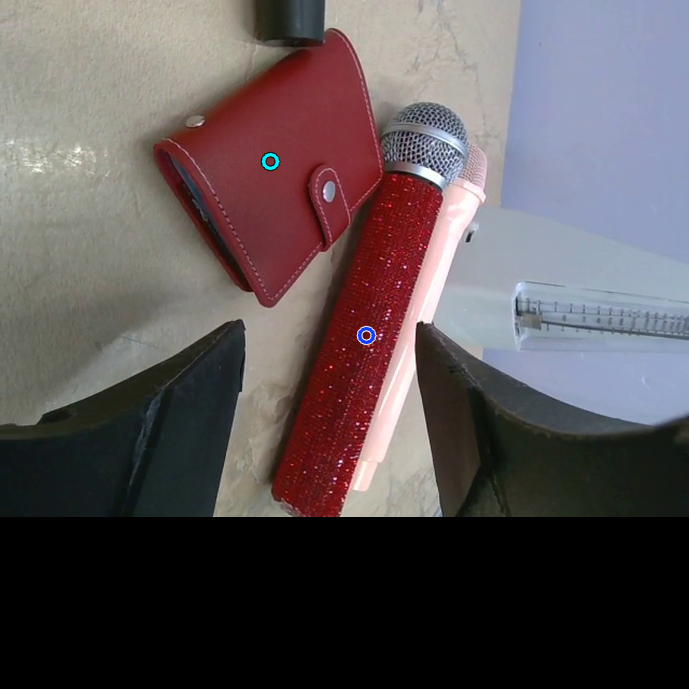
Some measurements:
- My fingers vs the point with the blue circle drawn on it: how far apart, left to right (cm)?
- right 1.6 cm
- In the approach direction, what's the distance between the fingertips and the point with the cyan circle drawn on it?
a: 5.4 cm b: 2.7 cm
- a
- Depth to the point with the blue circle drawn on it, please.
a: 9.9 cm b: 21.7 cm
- b
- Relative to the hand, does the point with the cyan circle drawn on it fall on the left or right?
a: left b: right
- a
